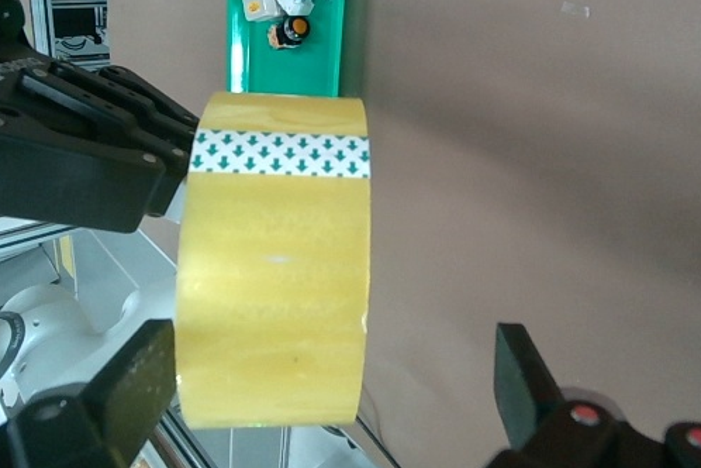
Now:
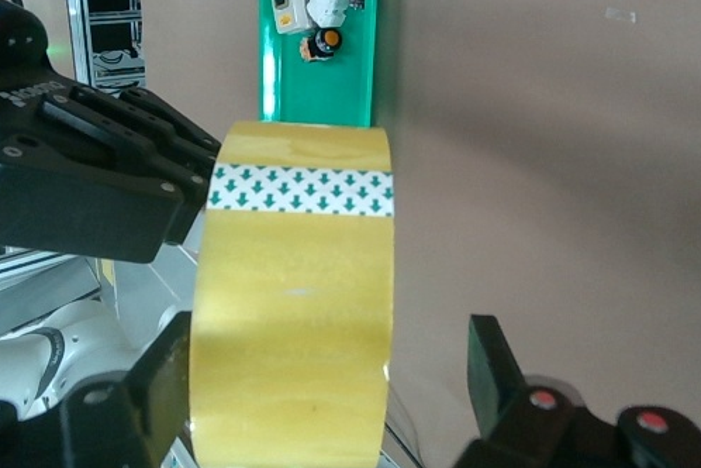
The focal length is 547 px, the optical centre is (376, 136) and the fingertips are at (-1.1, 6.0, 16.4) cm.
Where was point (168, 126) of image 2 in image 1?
[147, 101]
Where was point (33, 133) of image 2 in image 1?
[13, 104]
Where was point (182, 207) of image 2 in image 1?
[164, 178]
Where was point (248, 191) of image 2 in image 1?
[229, 154]
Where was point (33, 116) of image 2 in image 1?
[12, 89]
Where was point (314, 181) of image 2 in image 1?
[293, 145]
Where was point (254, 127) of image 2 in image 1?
[232, 97]
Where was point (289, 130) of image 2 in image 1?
[267, 99]
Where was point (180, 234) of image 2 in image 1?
[162, 204]
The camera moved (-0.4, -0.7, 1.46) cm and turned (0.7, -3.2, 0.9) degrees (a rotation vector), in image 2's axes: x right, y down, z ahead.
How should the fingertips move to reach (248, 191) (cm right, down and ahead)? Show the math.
In image 1: (229, 154)
Lens distortion: small
Corrected for the turn = (229, 154) rotated by (-0.7, 3.2, -0.9) degrees = (262, 162)
Shift in y = 162 - 191 = -29 px
Pixels from centre = 162 - 136 = 26 px
Depth = (focal length · move down - pixels from centre · move ahead) / shift = (547 · (-0.7) - 26 · 1.46) / (-29) = (-382.9 - 37.96) / (-29) = -420.86 / (-29) = 14.5 cm
Right of the camera = (x - centre x) · depth / focal length = (248 - 376) · 14.5 / 547 = -3.4 cm
Down from the camera = (y - centre y) · depth / focal length = (191 - 136) · 14.5 / 547 = 1.5 cm
From the fingertips = (right, down, depth) - fingertips = (-3.4, 1.5, 14.5) - (-1.1, 6.0, 16.4) = (-2.3, -4.5, -1.9) cm
Between the fingers? no
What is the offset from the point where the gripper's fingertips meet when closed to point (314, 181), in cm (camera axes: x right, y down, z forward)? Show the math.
In image 1: (293, 145)
Lens distortion: small
Corrected for the turn = (293, 145) rotated by (-0.7, 3.2, -0.9) degrees = (324, 153)
Shift in y = 153 - 181 = -28 px
Pixels from centre = 153 - 136 = 17 px
Depth = (focal length · move down - pixels from centre · move ahead) / shift = (547 · (-0.7) - 17 · 1.46) / (-28) = (-382.9 - 24.82) / (-28) = -407.72 / (-28) = 14.6 cm
Right of the camera = (x - centre x) · depth / focal length = (314 - 376) · 14.6 / 547 = -1.7 cm
Down from the camera = (y - centre y) · depth / focal length = (181 - 136) · 14.6 / 547 = 1.2 cm
From the fingertips = (right, down, depth) - fingertips = (-1.7, 1.2, 14.6) - (-1.1, 6.0, 16.4) = (-0.6, -4.8, -1.8) cm
Between the fingers? no
